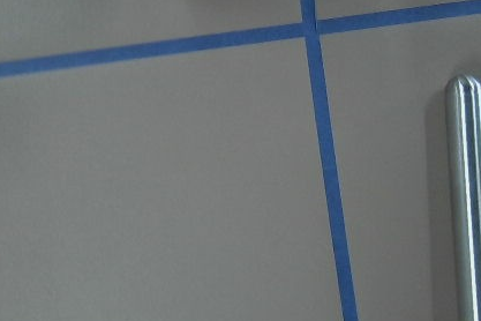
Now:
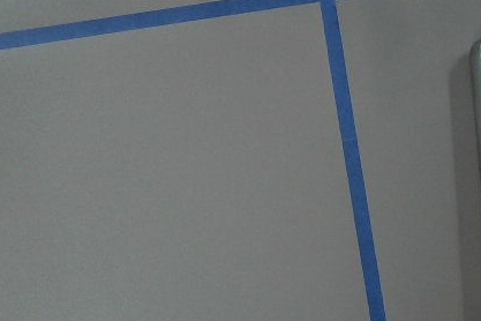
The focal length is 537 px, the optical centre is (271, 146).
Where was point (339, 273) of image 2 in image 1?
[317, 292]
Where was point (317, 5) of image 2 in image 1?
[302, 40]
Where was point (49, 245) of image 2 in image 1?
[47, 258]
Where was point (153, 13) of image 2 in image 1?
[148, 45]
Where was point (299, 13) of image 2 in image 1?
[285, 47]
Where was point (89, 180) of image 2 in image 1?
[85, 200]
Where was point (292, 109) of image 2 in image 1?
[276, 137]
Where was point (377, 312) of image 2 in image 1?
out of view
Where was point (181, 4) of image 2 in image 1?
[174, 36]
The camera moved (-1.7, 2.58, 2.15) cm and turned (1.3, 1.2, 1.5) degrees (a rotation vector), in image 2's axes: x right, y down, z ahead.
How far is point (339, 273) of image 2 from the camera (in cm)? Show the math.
In image 1: (317, 292)
Lens distortion: small
Corrected for the turn = (317, 292) rotated by (-1.3, -1.2, -1.5) degrees = (310, 304)
Parallax in y = 304 - 273 = 31 px
Pixels from centre = 304 - 146 = 158 px
Depth = (focal length × move down - pixels from centre × move ahead) / parallax = (537 × 2.58 - 158 × 2.15) / 31 = (1385.46 - 339.7) / 31 = 1045.76 / 31 = 33.7 cm
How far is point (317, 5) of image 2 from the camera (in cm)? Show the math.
In image 1: (302, 40)
Lens distortion: small
Corrected for the turn = (302, 40) rotated by (-1.3, -1.2, -1.5) degrees = (288, 52)
Parallax in y = 52 - 5 = 47 px
Pixels from centre = 52 - 146 = -94 px
Depth = (focal length × move down - pixels from centre × move ahead) / parallax = (537 × 2.58 - (-94) × 2.15) / 47 = (1385.46 - (-202.1)) / 47 = 1587.56 / 47 = 33.8 cm
